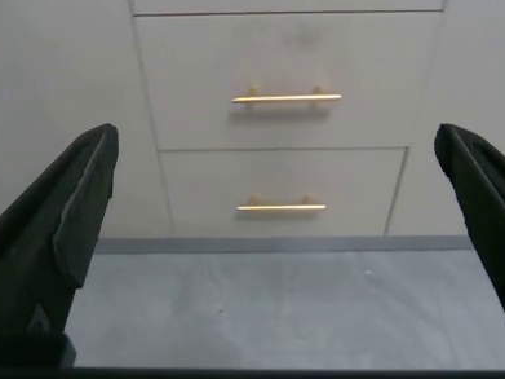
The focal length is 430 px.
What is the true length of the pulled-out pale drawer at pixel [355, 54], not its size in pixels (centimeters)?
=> Around 39.0 cm.
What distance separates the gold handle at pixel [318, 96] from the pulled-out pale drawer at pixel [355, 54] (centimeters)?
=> Around 7.4 cm.
